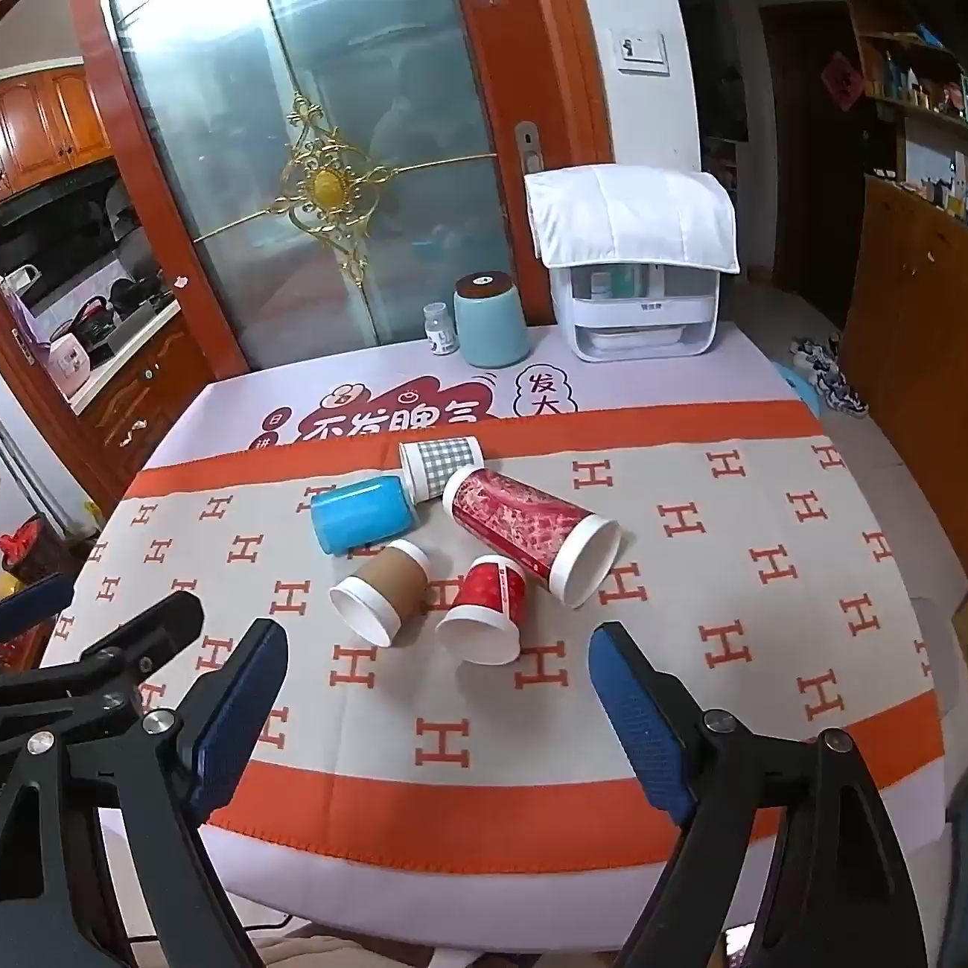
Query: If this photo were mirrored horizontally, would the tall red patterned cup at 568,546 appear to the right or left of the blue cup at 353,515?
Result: Left.
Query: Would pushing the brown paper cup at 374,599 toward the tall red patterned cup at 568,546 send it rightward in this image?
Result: Yes.
